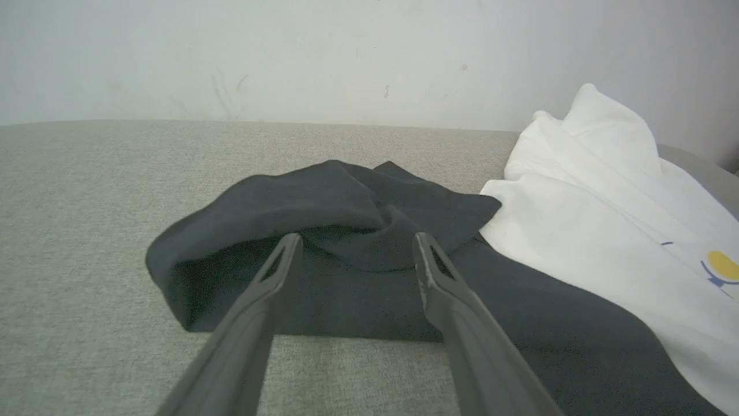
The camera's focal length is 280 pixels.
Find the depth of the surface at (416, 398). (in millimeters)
approximately 119 mm

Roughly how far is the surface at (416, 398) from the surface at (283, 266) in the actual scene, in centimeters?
approximately 8.4 cm

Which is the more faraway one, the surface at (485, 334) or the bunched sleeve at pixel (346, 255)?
the bunched sleeve at pixel (346, 255)

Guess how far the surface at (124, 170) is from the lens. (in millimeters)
approximately 221 mm

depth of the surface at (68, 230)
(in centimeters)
approximately 16.8 cm

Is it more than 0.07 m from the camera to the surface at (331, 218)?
yes

